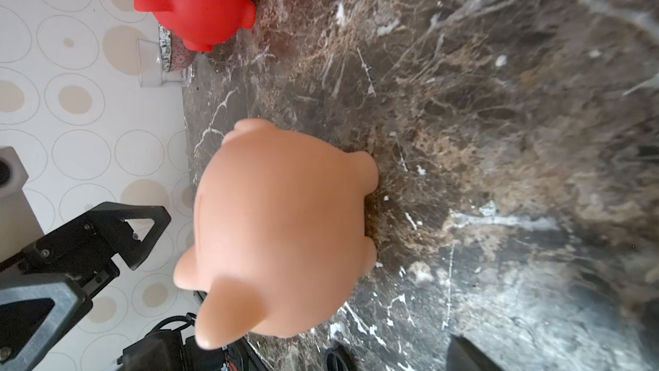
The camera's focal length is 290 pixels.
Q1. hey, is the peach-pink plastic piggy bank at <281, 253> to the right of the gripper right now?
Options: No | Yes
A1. No

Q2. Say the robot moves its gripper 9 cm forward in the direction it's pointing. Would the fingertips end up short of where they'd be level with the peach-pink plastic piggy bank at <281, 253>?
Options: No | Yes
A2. No

